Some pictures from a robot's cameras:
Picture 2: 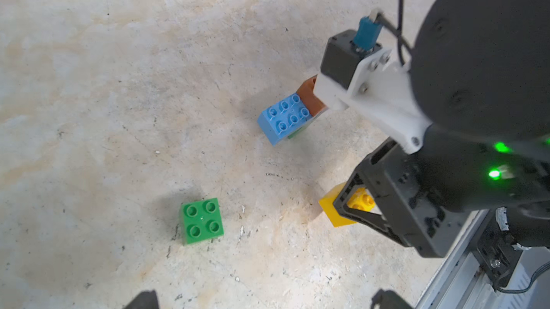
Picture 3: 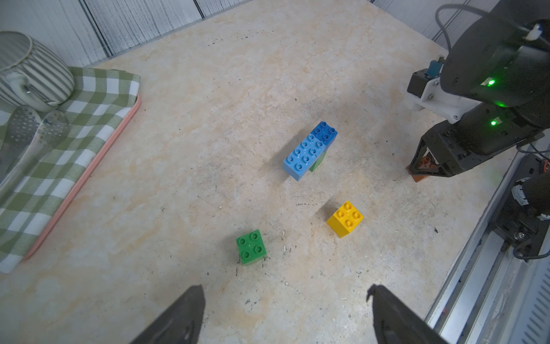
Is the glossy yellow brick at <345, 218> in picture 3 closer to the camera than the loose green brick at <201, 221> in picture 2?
No.
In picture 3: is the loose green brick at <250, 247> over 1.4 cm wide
Yes.
